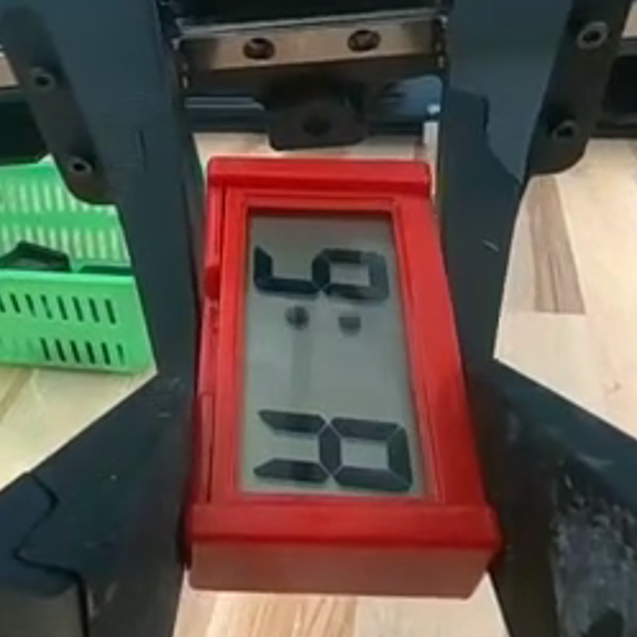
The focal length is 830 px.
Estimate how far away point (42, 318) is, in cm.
35.2
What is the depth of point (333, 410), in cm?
10.2
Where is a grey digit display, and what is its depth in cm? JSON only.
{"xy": [331, 415], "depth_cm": 10.2}
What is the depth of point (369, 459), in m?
0.098
